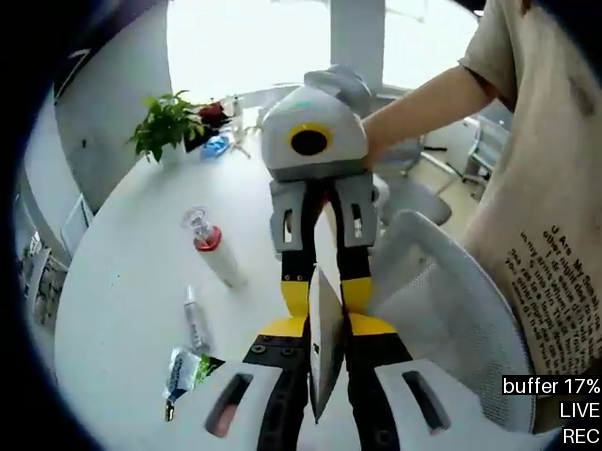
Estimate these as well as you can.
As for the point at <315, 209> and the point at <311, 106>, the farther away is the point at <315, 209>.
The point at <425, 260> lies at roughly 23 centimeters from the camera.
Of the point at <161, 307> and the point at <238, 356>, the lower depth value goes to the point at <238, 356>.
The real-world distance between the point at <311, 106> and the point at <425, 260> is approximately 22 centimeters.
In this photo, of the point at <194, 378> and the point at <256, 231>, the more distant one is the point at <256, 231>.
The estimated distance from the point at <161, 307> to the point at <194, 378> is 16 centimeters.
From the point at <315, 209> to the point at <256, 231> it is 28 centimeters.
